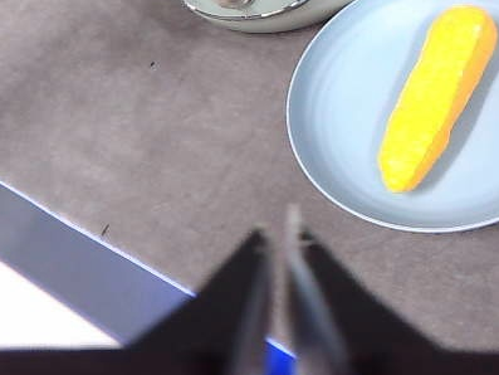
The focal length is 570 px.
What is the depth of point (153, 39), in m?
0.53
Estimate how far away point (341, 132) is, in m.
0.40
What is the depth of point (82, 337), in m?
0.40
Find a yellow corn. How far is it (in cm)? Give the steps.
Pixel: (463, 37)
Edge pixels: (390, 188), (476, 8)
Size in pixels = √((476 - 390)² + (188 - 8)²) = 199 px
Real size ≈ 13.0 cm
Distance from the camera = focal length · real size / size in pixels = 570 · 13.0 / 199 = 37.2 cm
